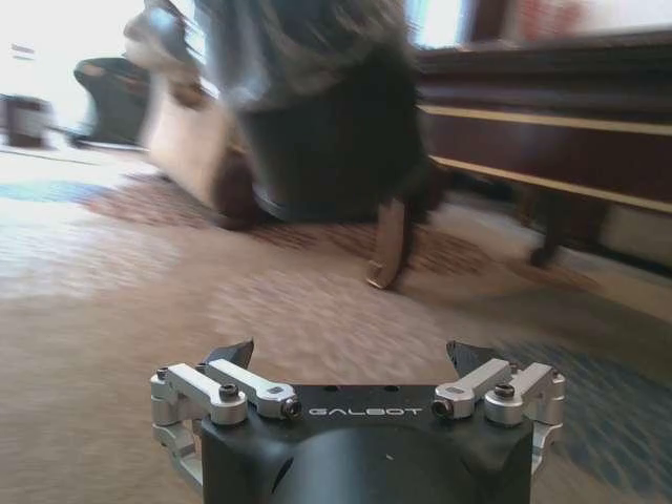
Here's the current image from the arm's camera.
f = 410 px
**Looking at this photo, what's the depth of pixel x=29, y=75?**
266.9 centimeters

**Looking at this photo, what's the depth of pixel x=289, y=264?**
101.7 centimeters

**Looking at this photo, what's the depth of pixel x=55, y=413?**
45.1 centimeters

